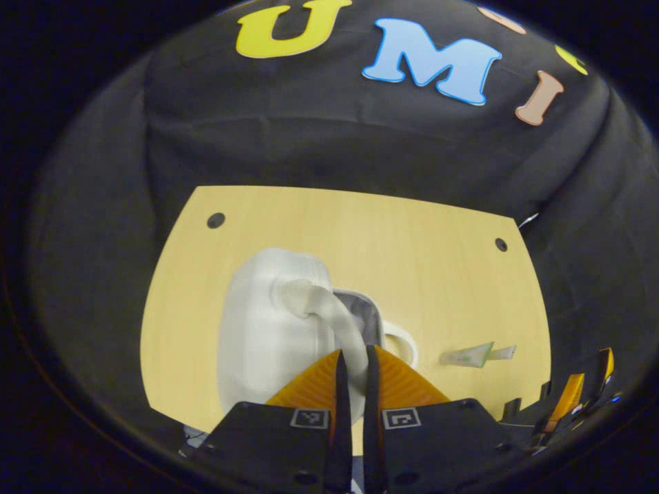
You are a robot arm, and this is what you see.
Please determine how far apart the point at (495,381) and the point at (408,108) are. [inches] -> ~39.3 in
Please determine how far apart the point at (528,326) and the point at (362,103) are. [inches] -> ~39.9 in
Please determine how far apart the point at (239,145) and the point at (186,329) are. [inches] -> ~30.0 in
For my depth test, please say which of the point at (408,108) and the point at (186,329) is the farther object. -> The point at (408,108) is further.
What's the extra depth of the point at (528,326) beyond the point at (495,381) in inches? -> Around 3.3 in deeper.
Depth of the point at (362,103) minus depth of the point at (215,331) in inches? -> About 4.5 in.
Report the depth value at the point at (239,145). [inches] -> I'd say 29.3 in.
